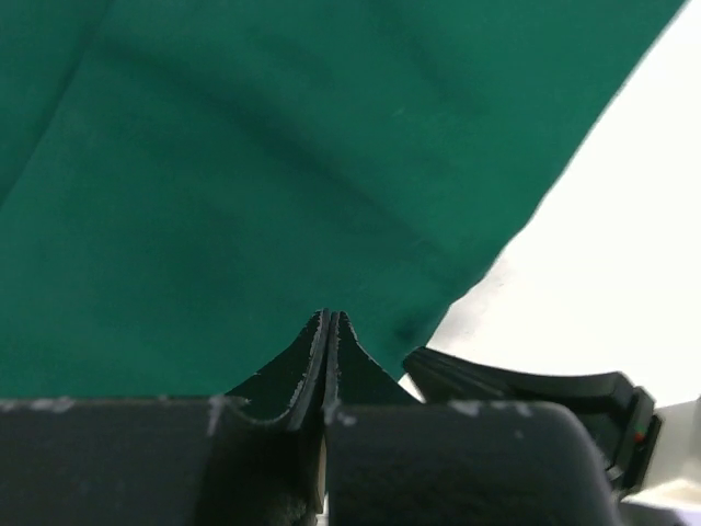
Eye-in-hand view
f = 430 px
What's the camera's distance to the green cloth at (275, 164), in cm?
It's about 23.9 cm away.
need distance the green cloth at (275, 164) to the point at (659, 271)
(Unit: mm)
Close to 411 mm.
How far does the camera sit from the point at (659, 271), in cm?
The camera is 43.3 cm from the point at (659, 271).
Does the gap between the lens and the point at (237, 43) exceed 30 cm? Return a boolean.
False
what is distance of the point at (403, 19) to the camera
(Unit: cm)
The depth is 23.3 cm.
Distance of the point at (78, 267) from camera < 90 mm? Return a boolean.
False
